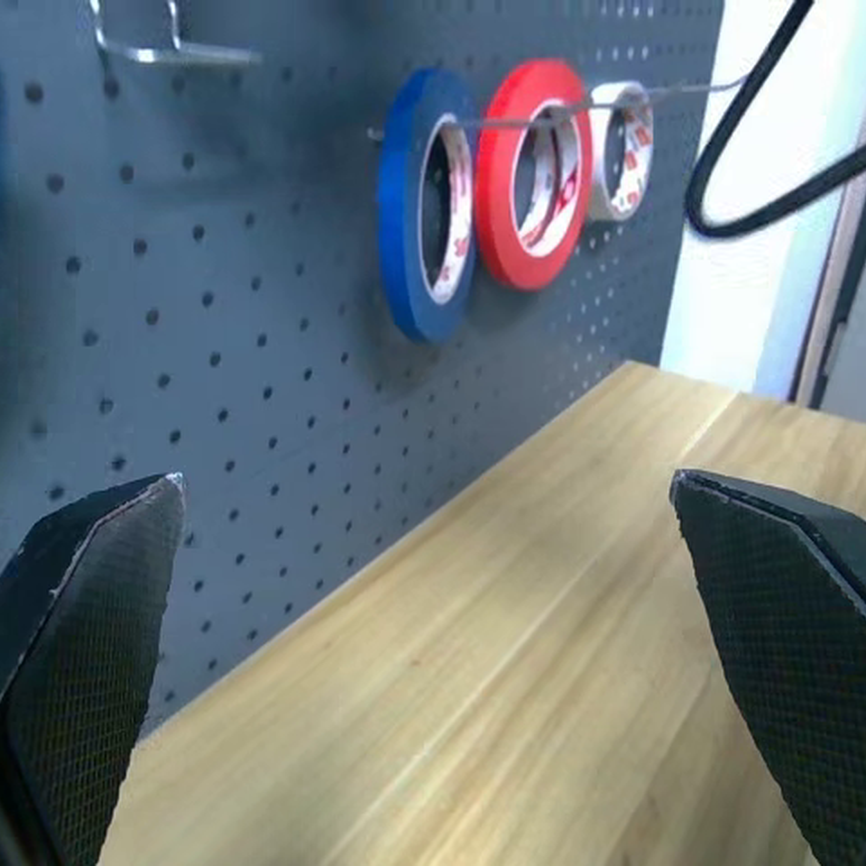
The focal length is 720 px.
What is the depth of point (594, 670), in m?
0.33
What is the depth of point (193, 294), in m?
0.26
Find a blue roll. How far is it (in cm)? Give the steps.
Position in the image: (433, 98)
Edge pixels: (425, 341), (428, 69)
Apparent size = √((428 − 425)² + (341 − 69)²) = 272 px
Physical size ≈ 11.8 cm
Depth = focal length × physical size / apparent size = 720 × 11.8 / 272 = 31.2 cm
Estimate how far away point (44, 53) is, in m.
0.20
